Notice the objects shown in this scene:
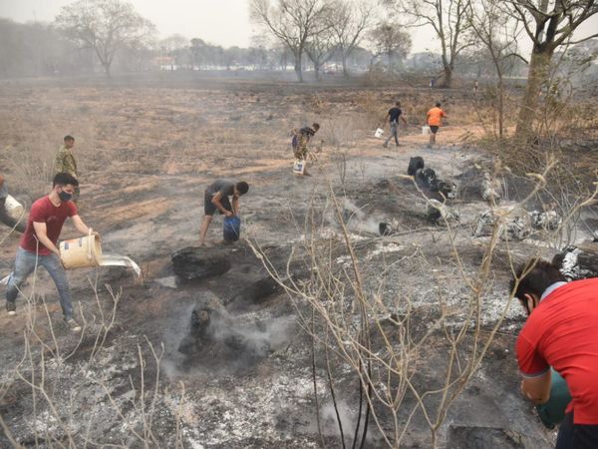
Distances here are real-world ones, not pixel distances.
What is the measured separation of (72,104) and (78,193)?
59.5 ft

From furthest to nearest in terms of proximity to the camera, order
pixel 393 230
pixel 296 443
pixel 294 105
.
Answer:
pixel 294 105 → pixel 393 230 → pixel 296 443

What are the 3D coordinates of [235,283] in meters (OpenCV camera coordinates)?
(-0.76, 0.71, 5.21)

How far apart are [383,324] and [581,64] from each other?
6.05 meters

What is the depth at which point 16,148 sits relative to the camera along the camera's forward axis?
12.4m

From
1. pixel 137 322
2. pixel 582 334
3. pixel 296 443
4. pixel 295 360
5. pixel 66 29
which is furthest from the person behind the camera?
pixel 66 29

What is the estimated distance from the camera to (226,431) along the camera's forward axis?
302 centimetres

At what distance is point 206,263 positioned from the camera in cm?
526

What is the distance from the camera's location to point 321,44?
5191 cm

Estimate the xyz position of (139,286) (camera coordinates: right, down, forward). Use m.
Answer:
(-1.90, 0.74, 5.18)

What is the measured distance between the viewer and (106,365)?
148 inches

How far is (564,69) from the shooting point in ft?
26.6

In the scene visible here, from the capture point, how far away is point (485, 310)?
401 centimetres

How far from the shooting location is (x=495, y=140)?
7680mm

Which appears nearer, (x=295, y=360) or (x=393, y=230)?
(x=295, y=360)

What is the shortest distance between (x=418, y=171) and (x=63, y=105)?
20647 mm

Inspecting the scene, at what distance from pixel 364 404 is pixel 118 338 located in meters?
2.40

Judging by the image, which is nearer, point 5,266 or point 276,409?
point 276,409

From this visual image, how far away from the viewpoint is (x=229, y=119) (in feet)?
62.9

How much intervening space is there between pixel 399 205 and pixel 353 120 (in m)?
11.0

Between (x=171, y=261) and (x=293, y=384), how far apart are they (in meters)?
2.89

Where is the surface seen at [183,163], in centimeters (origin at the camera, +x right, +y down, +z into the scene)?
(-304, -162, 1153)
